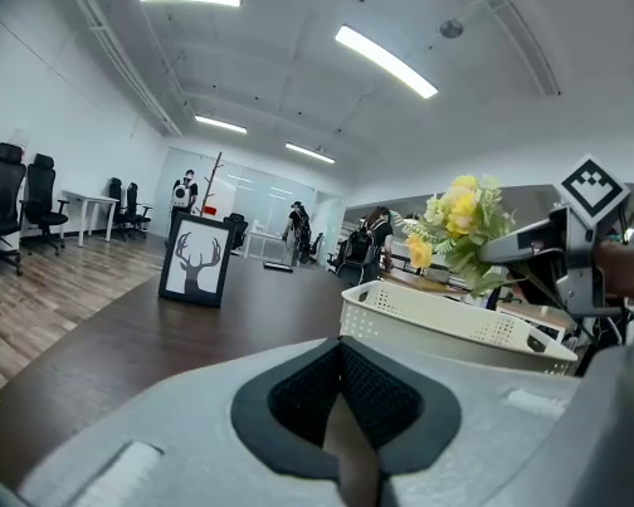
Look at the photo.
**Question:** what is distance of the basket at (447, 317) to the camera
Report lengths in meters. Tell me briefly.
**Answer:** It's 0.37 m away.

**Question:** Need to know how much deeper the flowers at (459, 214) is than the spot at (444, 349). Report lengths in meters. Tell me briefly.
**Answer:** I'd say 0.03 m.

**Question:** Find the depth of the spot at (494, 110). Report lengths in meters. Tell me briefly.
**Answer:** 1.61 m.

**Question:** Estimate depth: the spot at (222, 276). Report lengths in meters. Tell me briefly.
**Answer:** I'd estimate 0.45 m.

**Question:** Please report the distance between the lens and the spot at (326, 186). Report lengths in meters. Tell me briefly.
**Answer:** Close to 5.25 m.

